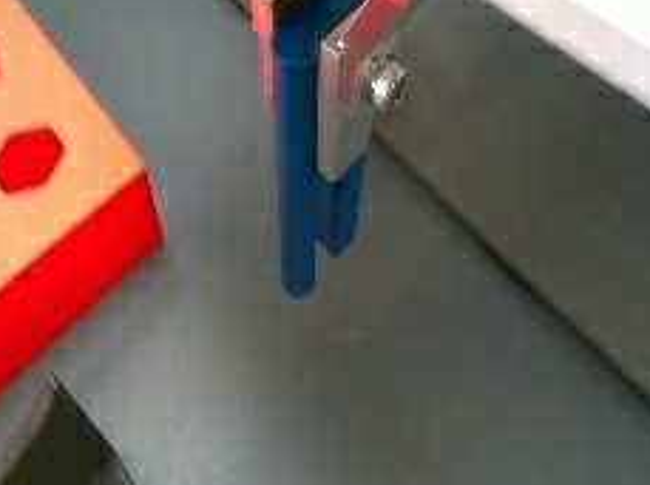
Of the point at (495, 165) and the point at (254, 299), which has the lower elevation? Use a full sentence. The one that's lower is the point at (254, 299).
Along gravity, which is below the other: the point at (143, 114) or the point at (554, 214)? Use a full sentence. The one that's lower is the point at (143, 114).
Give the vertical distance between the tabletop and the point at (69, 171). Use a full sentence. The point at (69, 171) is 0.050 m above the tabletop.
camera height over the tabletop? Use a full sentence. The lens's height over the tabletop is 0.223 m.
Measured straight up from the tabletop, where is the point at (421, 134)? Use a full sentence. The point at (421, 134) is 0.020 m above the tabletop.
